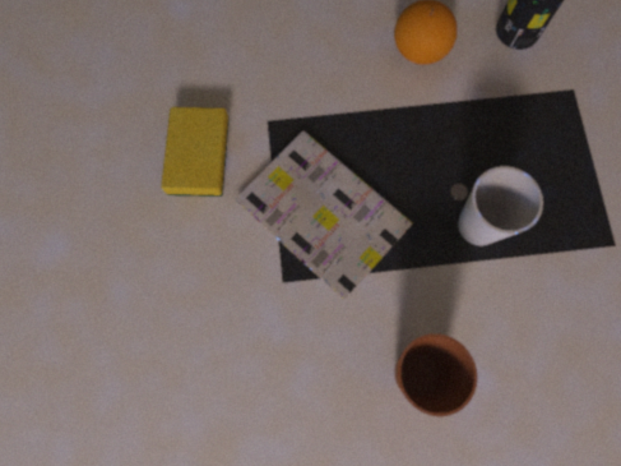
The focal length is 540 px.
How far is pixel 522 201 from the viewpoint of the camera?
2.013 ft

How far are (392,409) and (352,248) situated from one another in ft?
0.626

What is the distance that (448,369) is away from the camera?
0.602 m

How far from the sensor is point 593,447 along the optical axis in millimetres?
616

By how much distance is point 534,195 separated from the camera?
587mm

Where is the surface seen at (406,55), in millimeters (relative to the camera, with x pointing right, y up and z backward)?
(125, 232, -703)

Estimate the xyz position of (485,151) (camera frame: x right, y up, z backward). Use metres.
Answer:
(0.227, 0.106, -0.704)

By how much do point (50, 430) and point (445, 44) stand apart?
25.95 inches

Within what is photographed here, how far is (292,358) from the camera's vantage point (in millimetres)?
645

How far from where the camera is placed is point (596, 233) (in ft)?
2.217

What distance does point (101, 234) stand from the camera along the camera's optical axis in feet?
2.246

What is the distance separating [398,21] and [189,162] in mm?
323

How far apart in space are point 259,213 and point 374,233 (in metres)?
0.144

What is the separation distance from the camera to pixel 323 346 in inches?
25.49

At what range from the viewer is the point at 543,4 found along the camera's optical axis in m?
0.642

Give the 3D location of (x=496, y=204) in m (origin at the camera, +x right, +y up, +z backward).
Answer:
(0.227, 0.034, -0.663)

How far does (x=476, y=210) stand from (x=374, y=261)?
0.468 feet
